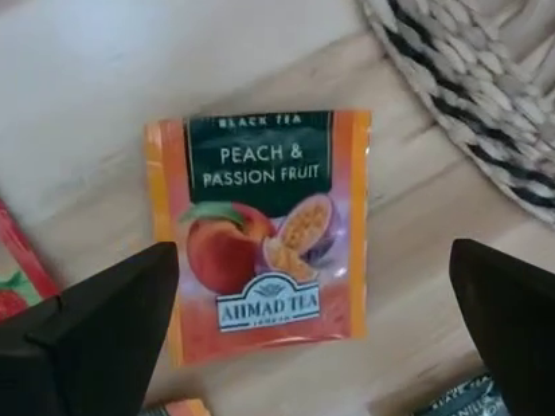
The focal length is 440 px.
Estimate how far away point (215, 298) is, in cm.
13.3
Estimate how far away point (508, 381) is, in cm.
8.5
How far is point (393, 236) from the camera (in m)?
0.146
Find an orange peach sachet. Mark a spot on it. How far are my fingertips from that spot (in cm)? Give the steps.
Where the fingertips would meet: pixel (318, 262), depth ≈ 11.0 cm
Orange peach sachet: pixel (258, 175), depth ≈ 12.8 cm
Forward = object depth - fingertip depth = 12.8 - 11.0 = 1.8 cm
Right of the fingertips ≈ -1.6 cm
Down from the fingertips ≈ -2.2 cm
Distance = sqrt(forward^2 + right^2 + down^2) = sqrt(1.8^2 + (-1.6)^2 + (-2.2)^2) = 3.3 cm
